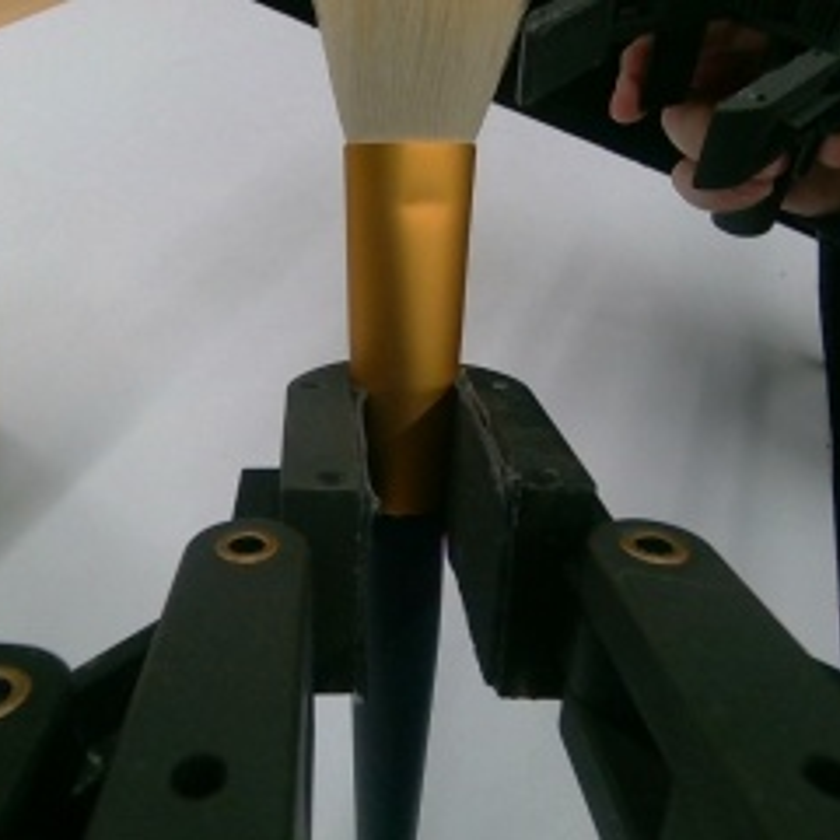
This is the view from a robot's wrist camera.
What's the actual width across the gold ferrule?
0.5 inches
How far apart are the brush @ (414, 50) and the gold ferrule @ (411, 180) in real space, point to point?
0.5 inches
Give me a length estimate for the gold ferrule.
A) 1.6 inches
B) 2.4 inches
A
